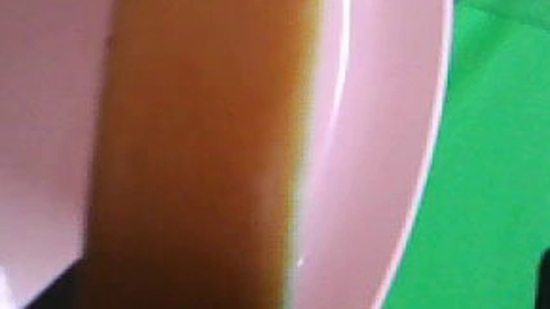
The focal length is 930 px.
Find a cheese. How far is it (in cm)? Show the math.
Location: (219, 2)
Endpoints: (91, 187), (295, 209)
Size in the image = √((295 − 91)² + (209 − 187)²) = 205 px
True size ≈ 1.6 cm
Distance = focal length × true size ÷ size in the image = 930 × 1.6 ÷ 205 = 7.3 cm
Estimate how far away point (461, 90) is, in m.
0.310
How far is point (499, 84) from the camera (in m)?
0.331
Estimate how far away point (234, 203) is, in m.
0.074
